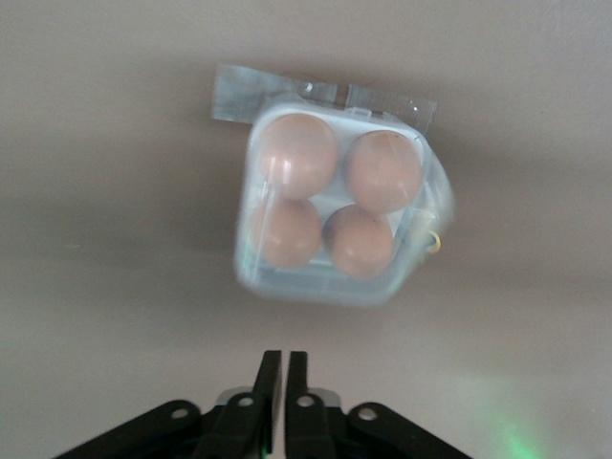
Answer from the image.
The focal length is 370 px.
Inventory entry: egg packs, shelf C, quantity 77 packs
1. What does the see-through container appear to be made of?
Clear plastic
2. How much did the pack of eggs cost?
The photo can't tell us
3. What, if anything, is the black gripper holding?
Nothing
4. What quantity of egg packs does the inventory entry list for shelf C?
77 packs
5. the depth at the spot at (x=579, y=375)?
About 42.5 cm
6. Depth ordering question: the spot at (x=69, y=376) in front of the box seen at (x=339, y=215) relative to the camera?
No
